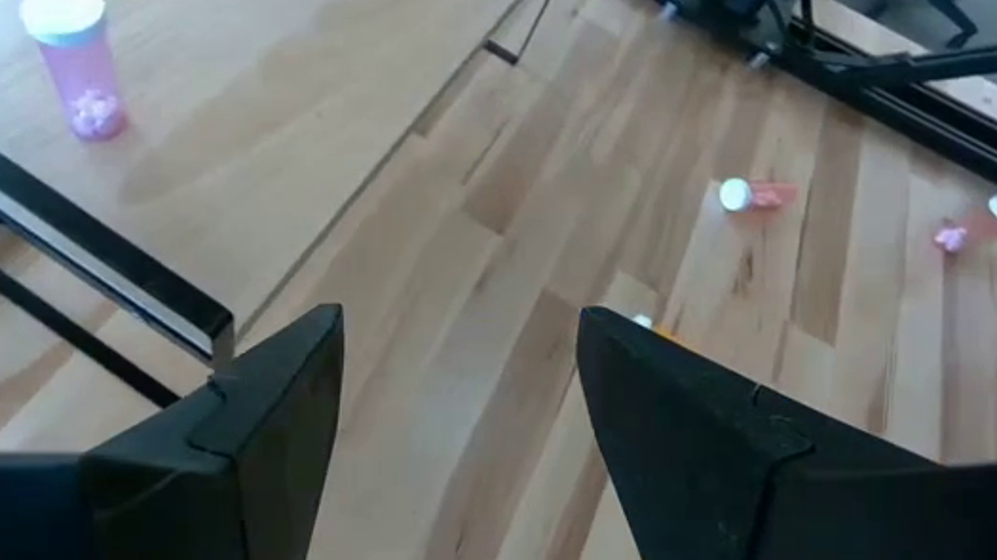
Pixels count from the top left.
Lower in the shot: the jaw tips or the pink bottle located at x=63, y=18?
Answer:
the jaw tips
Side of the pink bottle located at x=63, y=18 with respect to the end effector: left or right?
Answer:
left
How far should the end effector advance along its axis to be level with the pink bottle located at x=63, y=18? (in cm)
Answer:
12.6
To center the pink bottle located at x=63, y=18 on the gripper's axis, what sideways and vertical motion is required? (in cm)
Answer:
13.2 to the left, 5.2 up
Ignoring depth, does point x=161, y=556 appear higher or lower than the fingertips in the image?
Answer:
lower
